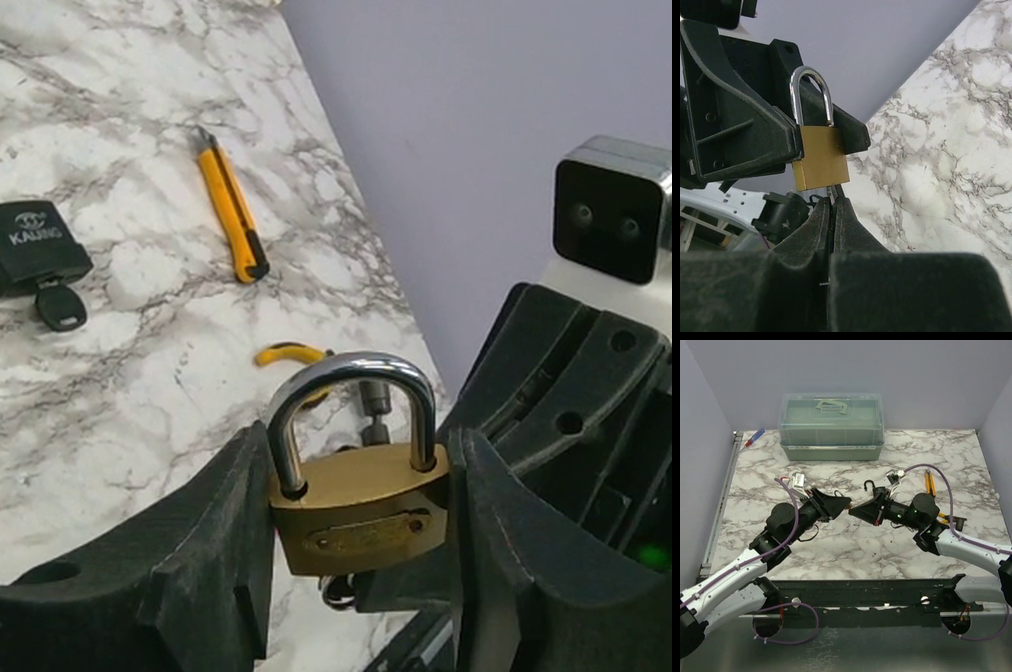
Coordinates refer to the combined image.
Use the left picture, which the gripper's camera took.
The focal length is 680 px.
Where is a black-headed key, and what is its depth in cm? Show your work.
Location: (59, 306)
Opposite edges: (39, 287), (78, 326)
Span in pixels = sqrt((78 - 39)**2 + (326 - 287)**2) = 55 px
True span ~ 3.0 cm
Distance from the camera = focal length * true span / span in pixels = 680 * 3.0 / 55 = 37.1 cm
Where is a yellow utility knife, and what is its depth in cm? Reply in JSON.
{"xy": [232, 206], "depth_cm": 57.5}
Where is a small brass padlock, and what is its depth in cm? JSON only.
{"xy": [357, 505], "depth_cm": 12.7}
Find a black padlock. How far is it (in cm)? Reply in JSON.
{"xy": [25, 242], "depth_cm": 37.8}
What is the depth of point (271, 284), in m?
0.60
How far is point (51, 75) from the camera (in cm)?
48.1
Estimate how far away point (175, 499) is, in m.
0.10
